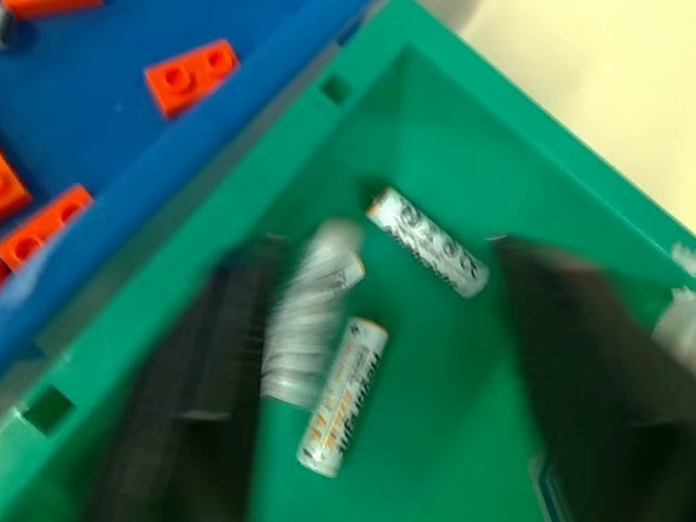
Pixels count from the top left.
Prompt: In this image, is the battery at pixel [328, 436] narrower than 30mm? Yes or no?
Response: yes

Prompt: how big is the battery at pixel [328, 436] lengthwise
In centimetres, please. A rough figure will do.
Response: 5cm

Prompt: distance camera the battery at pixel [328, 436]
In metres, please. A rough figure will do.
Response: 0.17m

